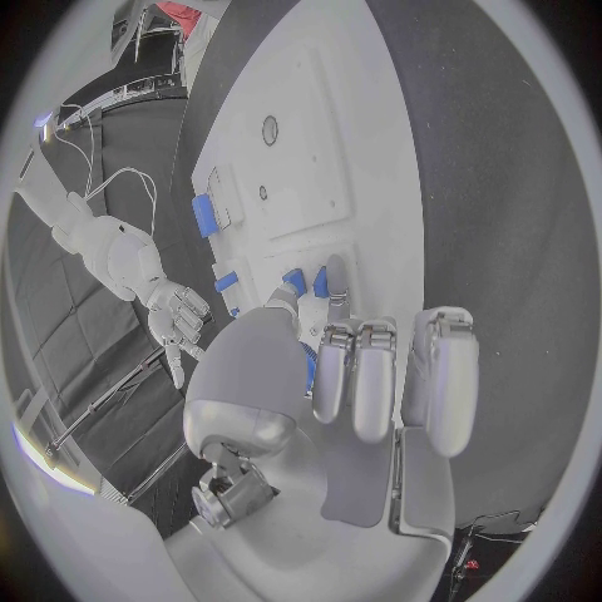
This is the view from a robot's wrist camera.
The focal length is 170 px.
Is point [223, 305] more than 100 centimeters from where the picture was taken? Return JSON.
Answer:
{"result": false}
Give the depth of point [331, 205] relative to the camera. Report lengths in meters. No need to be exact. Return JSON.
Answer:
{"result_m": 0.12}
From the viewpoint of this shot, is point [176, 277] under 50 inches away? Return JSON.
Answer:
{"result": true}
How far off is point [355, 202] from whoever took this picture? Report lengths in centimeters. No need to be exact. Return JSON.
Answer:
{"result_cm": 12}
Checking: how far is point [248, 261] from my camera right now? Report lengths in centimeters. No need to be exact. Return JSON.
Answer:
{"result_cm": 25}
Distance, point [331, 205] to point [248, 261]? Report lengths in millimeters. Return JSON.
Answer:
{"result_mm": 168}
